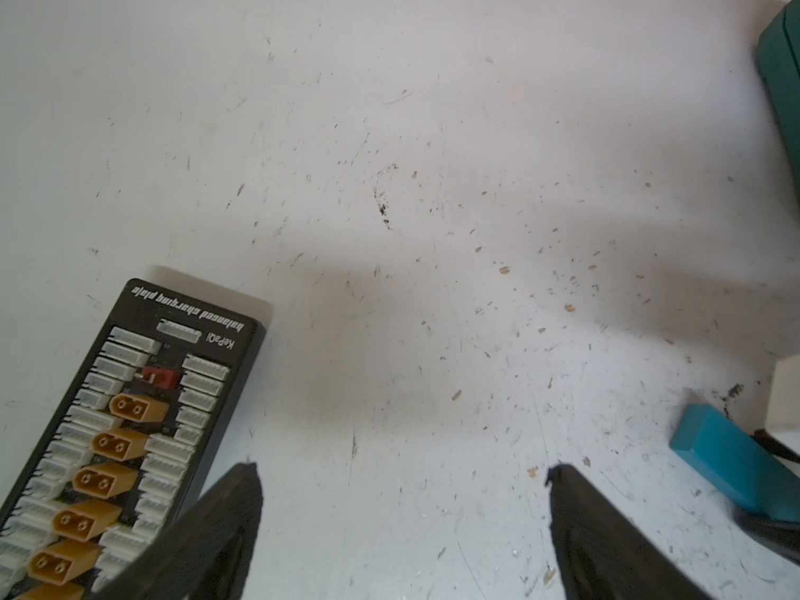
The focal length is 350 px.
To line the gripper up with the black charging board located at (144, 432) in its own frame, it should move 12.0 cm to the left and 4.5 cm down.
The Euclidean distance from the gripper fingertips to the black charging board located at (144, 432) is 13.9 cm.
